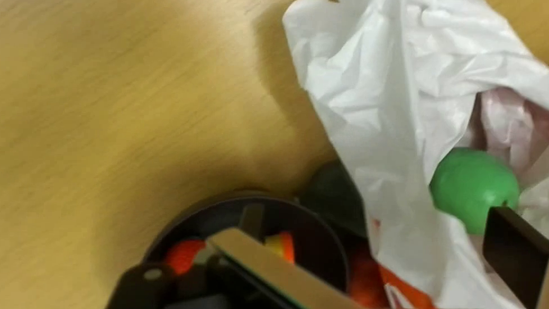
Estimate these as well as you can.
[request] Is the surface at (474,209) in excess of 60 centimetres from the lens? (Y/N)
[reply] N
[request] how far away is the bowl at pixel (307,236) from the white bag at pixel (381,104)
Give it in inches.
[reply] 6 inches
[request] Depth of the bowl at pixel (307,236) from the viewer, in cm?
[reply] 36 centimetres
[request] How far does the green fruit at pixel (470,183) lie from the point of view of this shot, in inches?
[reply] 14 inches
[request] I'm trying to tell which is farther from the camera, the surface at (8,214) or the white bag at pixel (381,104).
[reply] The surface at (8,214)
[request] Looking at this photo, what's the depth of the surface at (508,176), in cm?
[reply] 36 centimetres
